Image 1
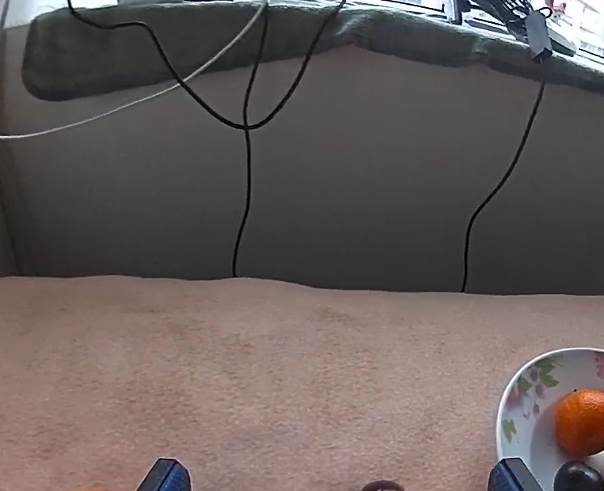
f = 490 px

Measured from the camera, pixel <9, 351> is 27.1 cm away.
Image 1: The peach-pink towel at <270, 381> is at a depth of 26.9 cm.
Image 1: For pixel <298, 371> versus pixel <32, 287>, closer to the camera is pixel <298, 371>.
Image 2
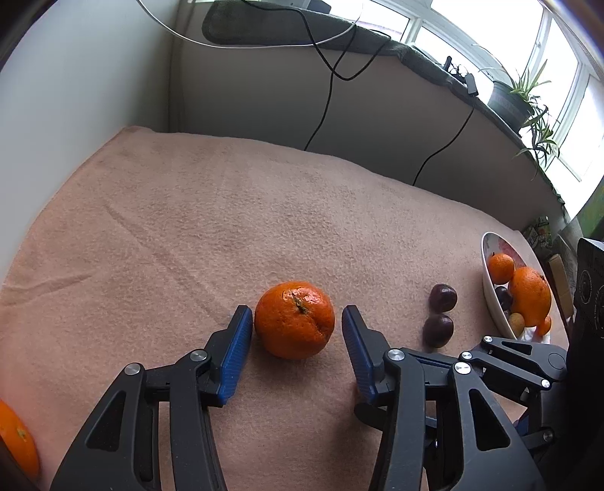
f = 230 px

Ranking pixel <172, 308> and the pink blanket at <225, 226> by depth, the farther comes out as the pink blanket at <225, 226>.
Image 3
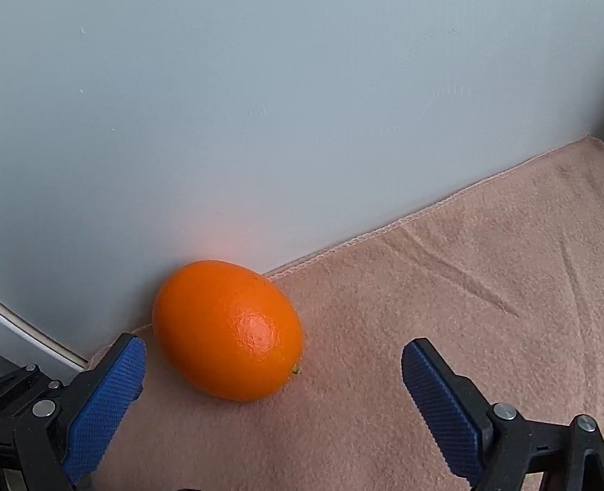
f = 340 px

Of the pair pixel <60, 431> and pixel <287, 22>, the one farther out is pixel <287, 22>.
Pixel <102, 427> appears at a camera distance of 6.8 cm.
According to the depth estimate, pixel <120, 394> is 8.2 cm from the camera.
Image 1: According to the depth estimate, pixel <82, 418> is 23.2 cm from the camera.
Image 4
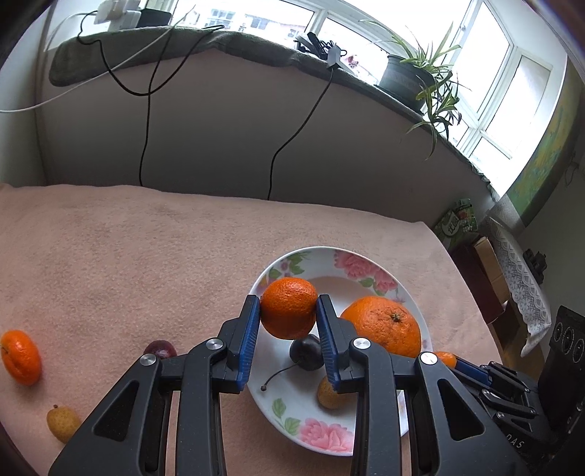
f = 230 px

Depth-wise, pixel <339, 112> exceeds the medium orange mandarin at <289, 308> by 22.5 cm.
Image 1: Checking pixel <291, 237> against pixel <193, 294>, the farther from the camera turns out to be pixel <291, 237>.
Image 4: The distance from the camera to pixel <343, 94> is 31.8 cm.
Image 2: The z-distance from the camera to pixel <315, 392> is 10.6 cm.
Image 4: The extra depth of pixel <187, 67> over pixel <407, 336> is 9.3 cm.
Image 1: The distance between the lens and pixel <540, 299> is 36.7 cm.
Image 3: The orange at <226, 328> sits 12.4 cm from the camera.
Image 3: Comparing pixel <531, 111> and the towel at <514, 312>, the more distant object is pixel <531, 111>.
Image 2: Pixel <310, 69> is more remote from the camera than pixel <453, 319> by 11.5 cm.
